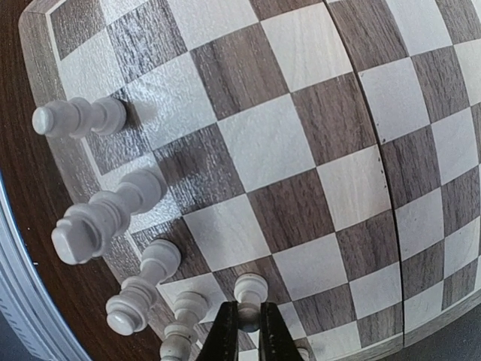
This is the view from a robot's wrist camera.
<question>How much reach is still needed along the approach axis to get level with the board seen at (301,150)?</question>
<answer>3.1 cm in the pointing direction.</answer>
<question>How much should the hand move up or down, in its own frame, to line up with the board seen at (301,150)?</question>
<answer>It's 5.8 cm up.</answer>
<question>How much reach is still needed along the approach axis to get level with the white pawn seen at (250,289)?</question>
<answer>1.6 cm in the pointing direction.</answer>
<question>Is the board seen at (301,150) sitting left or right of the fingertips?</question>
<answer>right</answer>
